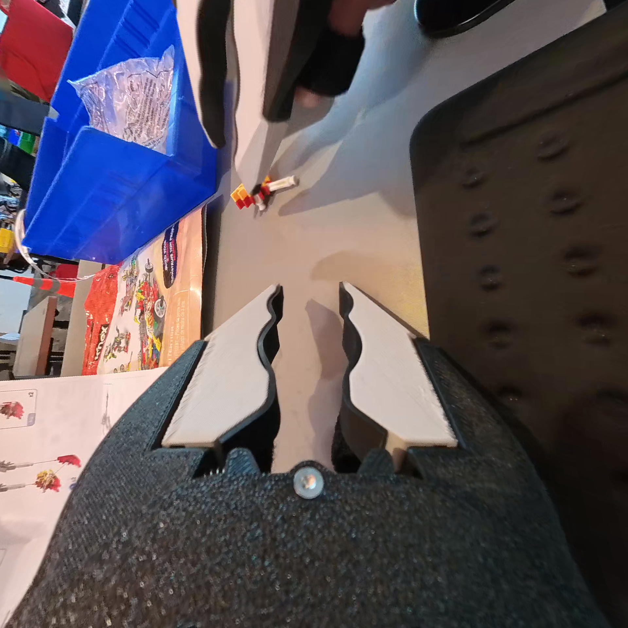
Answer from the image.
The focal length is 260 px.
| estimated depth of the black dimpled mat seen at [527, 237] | 9.4 cm |
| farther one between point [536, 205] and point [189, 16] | point [189, 16] |
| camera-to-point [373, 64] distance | 17.0 cm |
